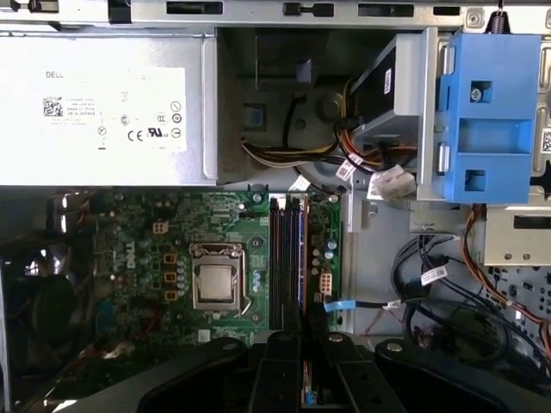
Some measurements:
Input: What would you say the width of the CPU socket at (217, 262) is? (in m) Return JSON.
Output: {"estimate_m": 0.048}
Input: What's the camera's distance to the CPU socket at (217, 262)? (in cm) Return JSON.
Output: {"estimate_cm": 32.6}
